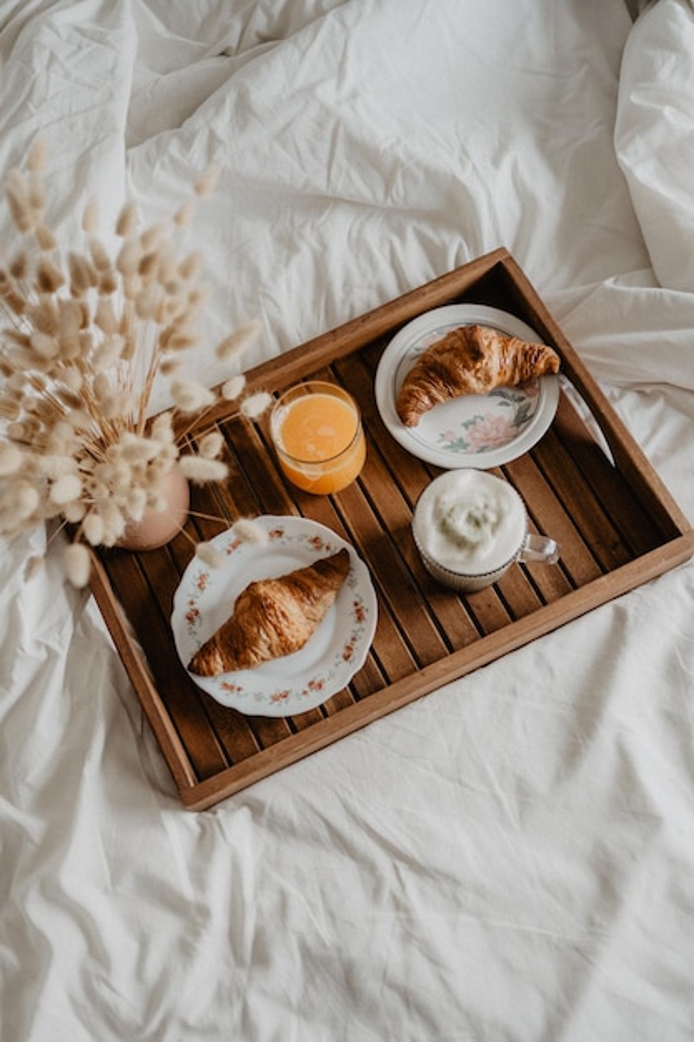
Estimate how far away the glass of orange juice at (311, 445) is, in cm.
130.4
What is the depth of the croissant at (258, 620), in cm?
123.0
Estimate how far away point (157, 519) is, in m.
1.281
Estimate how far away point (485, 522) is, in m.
1.209
